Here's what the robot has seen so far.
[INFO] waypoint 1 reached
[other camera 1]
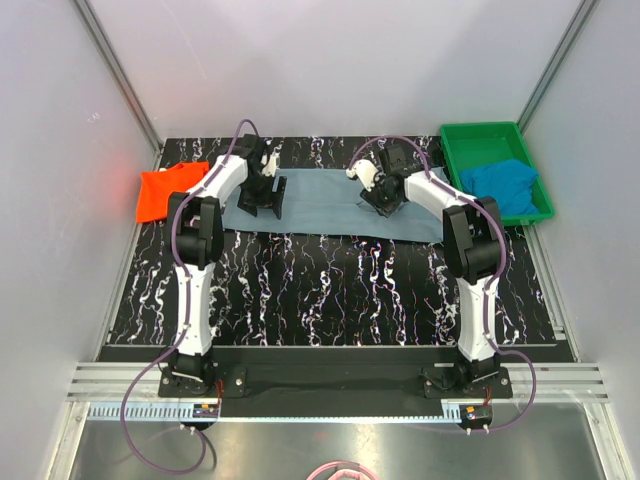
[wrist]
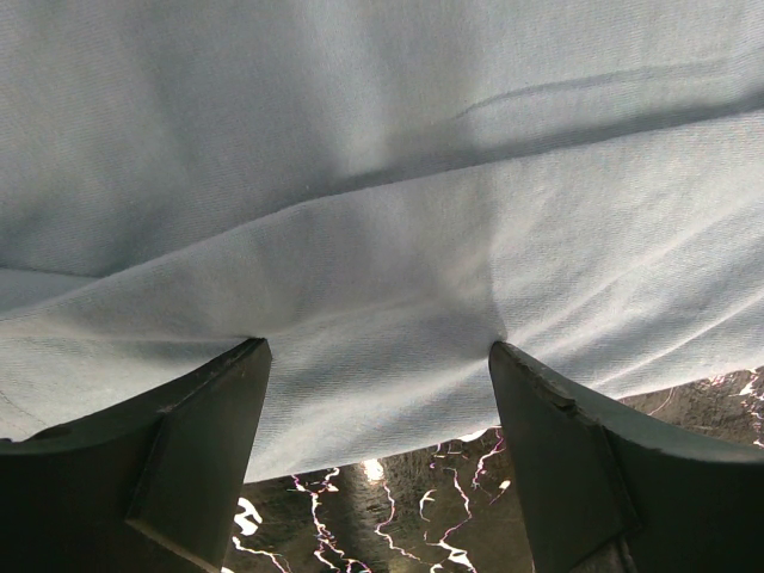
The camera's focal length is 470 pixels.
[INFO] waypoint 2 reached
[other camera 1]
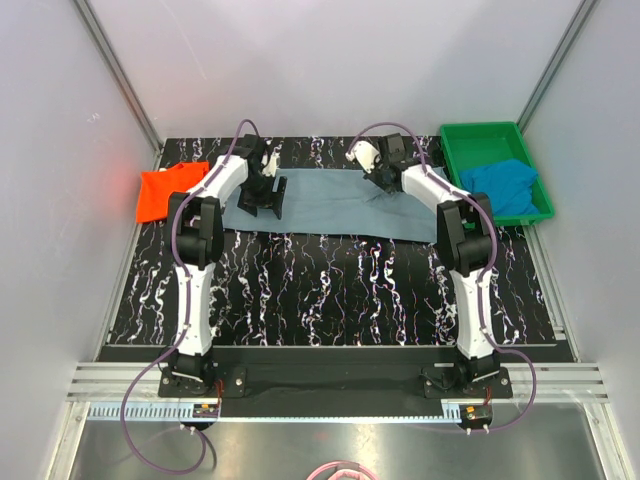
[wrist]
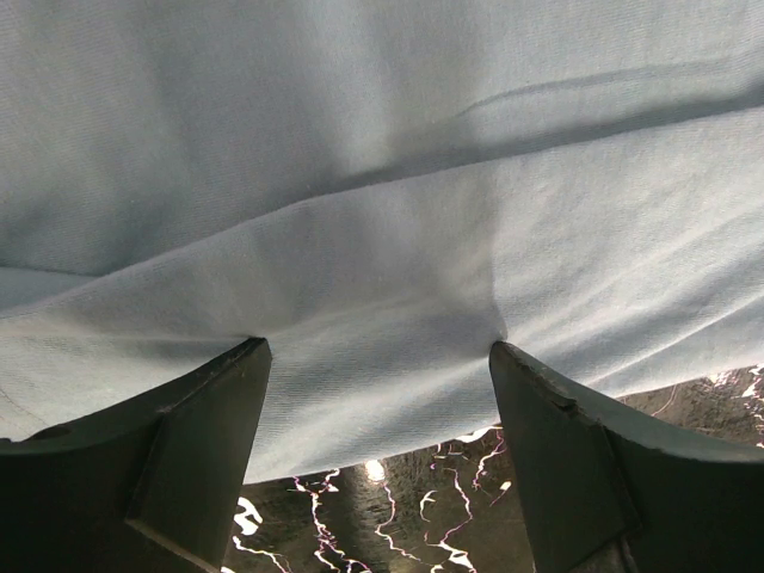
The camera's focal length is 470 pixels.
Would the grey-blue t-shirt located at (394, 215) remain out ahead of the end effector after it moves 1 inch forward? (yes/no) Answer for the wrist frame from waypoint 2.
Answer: No.
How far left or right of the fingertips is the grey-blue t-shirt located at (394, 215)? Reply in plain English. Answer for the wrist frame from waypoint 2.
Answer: It's 0.2 inches right.
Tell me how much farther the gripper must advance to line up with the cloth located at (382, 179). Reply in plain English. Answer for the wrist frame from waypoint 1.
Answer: 0.8 inches more.
